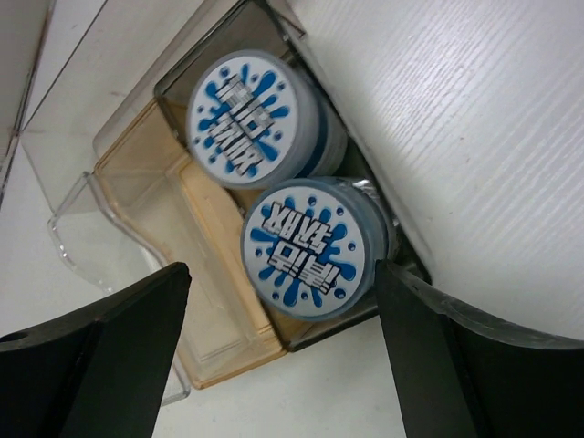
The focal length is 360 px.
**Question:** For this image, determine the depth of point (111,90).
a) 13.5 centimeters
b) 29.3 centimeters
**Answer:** b

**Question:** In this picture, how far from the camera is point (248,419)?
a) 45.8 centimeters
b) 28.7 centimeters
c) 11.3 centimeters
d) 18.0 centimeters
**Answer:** b

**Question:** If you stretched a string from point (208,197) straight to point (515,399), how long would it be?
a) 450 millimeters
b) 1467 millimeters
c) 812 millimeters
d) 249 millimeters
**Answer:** d

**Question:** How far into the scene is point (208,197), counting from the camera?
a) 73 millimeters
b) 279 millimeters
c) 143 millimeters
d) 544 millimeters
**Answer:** b

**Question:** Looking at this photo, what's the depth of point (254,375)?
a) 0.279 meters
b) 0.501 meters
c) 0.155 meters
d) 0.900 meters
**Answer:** a

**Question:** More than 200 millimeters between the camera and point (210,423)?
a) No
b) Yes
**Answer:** b

